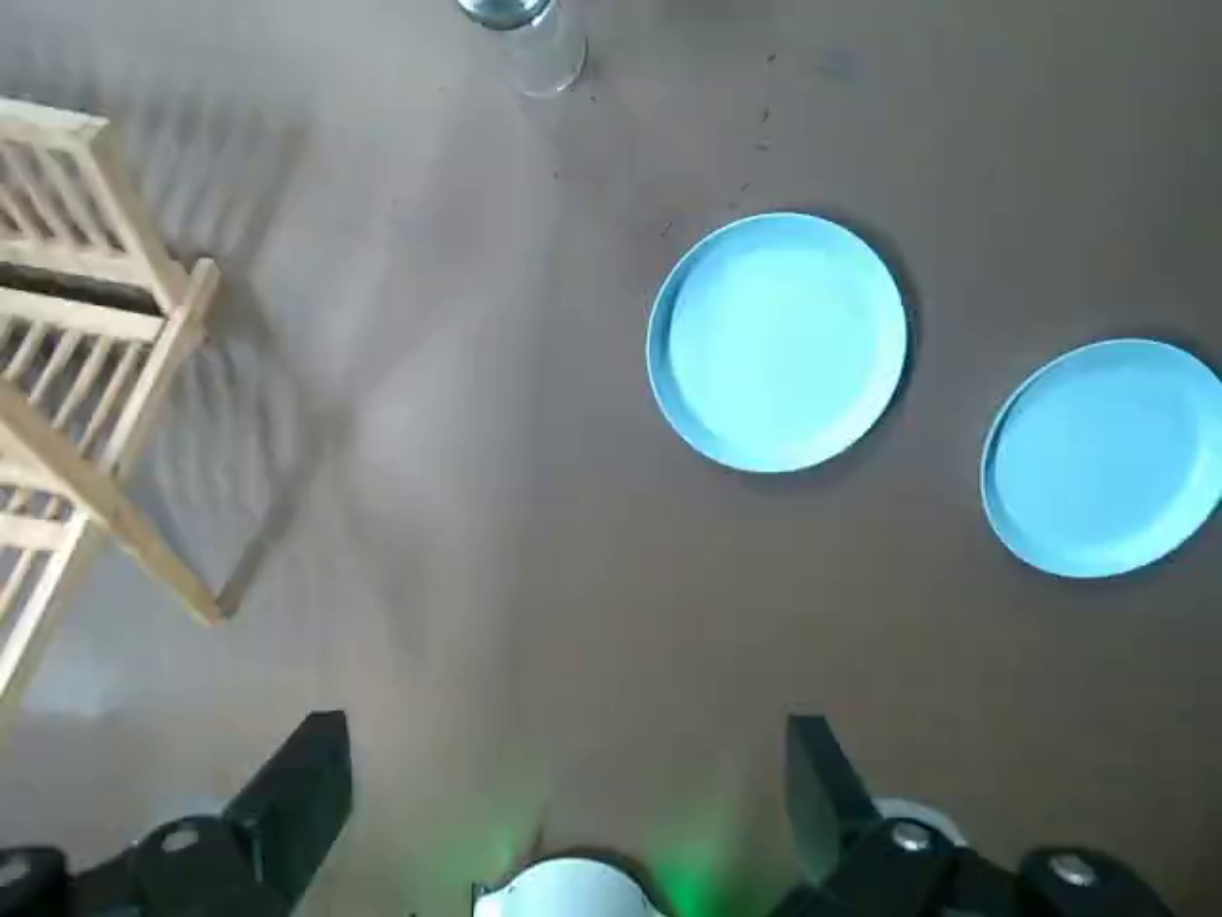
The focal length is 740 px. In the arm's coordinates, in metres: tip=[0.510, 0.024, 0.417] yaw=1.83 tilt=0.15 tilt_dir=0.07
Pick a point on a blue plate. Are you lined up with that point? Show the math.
Blue plate: at (778, 329)
Where the gripper would land: (619, 389)
Error right in the image ≈ 0.116 m
Error up in the image ≈ 0.044 m
Image right, in the arm's axes = (cos(yaw), sin(yaw)) = (cos(1.83), sin(1.83)) = (-0.256, 0.967)
Image up, in the arm's axes = (-sin(yaw), cos(yaw)) = (-0.967, -0.256)
Move = error right × image right + error up × image up = 0.116 × (-0.256, 0.967) + 0.044 × (-0.967, -0.256) = (-0.072, 0.101) m
New position = tip + move = (0.510, 0.024) + (-0.072, 0.101) = (0.438, 0.125) m
Length of the move = √((-0.072)² + 0.101²) = 0.124 m
Lined up (within 0.02 m)? 0.124 ≥ 0.02, so no
